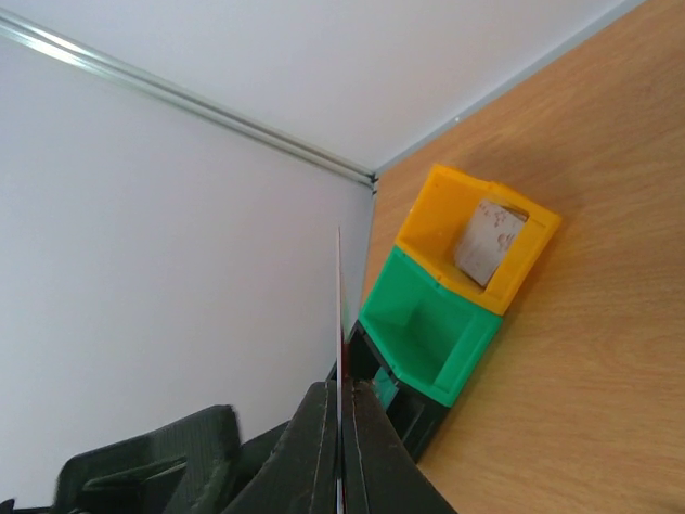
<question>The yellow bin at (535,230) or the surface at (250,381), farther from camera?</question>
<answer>surface at (250,381)</answer>
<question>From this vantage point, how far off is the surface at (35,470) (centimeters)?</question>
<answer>56.2</answer>
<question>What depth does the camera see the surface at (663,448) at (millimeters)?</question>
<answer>321</answer>
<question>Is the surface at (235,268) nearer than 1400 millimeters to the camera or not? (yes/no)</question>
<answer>Yes</answer>
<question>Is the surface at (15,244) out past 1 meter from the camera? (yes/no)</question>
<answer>No</answer>
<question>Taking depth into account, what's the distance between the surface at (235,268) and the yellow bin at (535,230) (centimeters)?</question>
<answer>50.6</answer>
